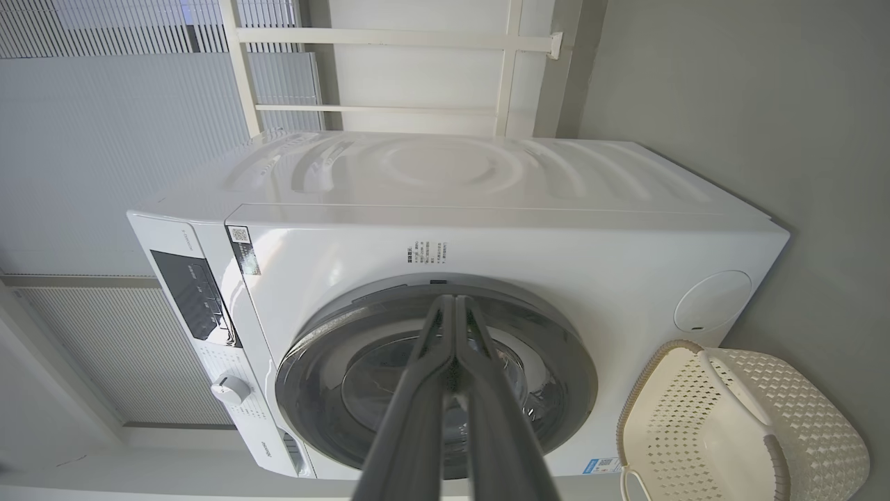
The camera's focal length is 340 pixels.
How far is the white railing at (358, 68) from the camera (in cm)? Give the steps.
True size ~ 73.6 cm
Opposite edges: (233, 68), (514, 68)
Size in pixels = 514 - 233 = 281 px
Distance = focal length * true size / size in pixels = 340 * 73.6 / 281 = 89.1 cm
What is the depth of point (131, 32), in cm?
85.9
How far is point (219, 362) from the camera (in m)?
0.47
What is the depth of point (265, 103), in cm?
98.2
